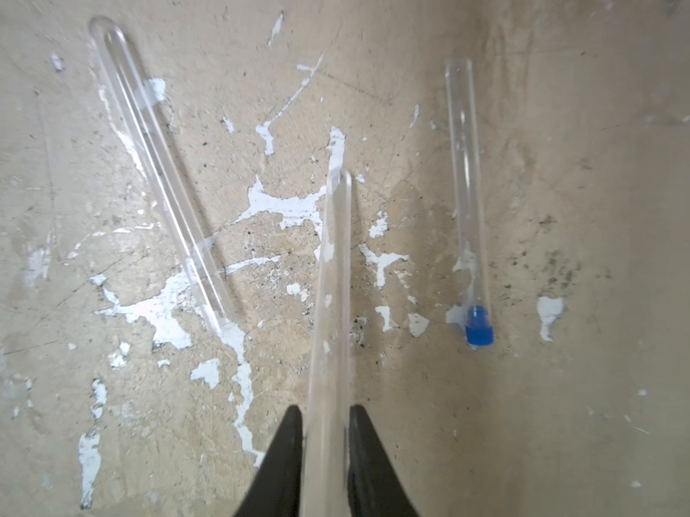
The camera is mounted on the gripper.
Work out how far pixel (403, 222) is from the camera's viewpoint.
7.1 in
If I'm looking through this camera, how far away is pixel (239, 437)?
6.5 in
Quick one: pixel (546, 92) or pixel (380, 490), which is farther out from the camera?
Pixel (546, 92)
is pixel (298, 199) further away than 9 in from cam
No
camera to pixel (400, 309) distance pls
7.3 in
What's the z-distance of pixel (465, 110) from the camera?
7.2 in
